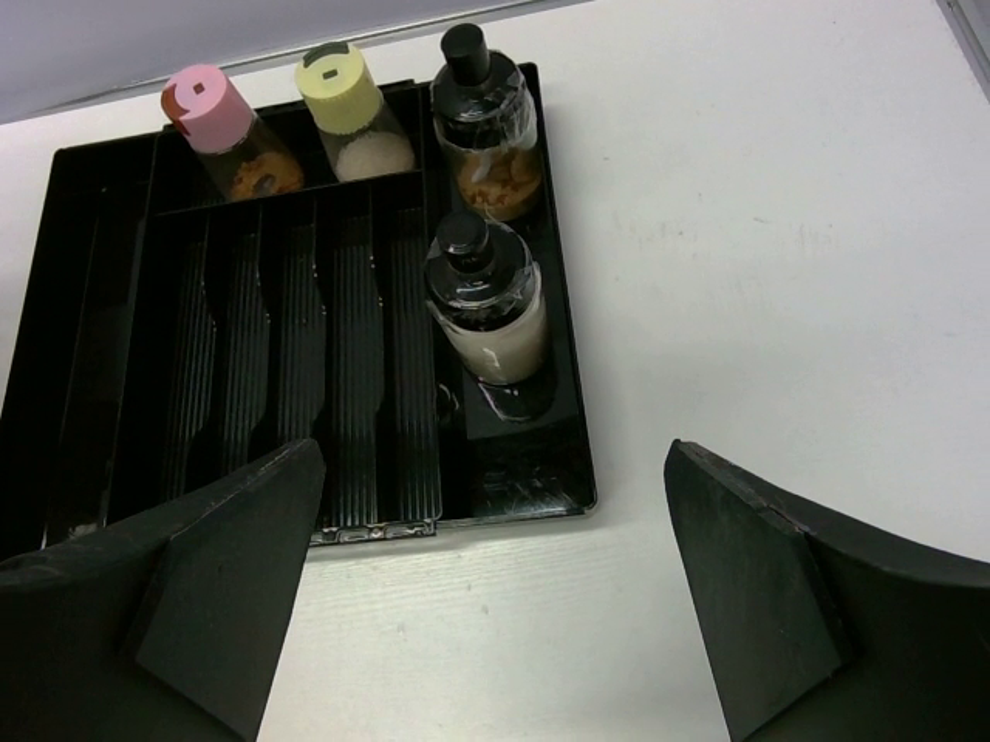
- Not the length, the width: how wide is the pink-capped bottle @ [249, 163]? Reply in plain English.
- Best guess: 4.9 centimeters.
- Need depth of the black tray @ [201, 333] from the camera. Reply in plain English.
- I'd estimate 45.0 centimeters.
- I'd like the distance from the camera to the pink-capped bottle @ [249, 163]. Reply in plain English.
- Roughly 43.7 centimeters.
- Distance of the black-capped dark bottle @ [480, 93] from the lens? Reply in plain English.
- Approximately 35.4 centimeters.
